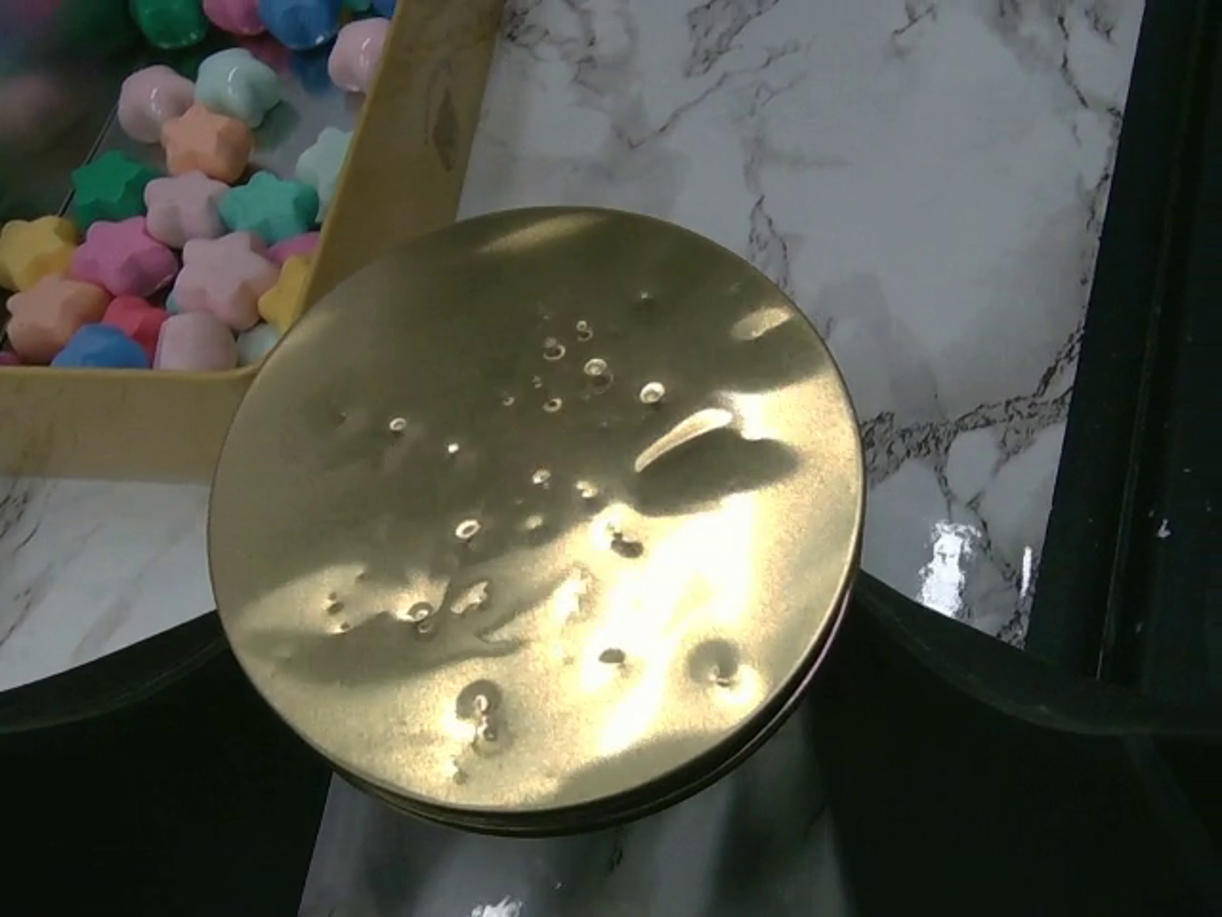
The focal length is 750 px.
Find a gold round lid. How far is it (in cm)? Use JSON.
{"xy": [541, 486], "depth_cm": 8.9}
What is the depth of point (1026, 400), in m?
0.164
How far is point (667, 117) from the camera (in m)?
0.210
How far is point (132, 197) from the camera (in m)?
0.194
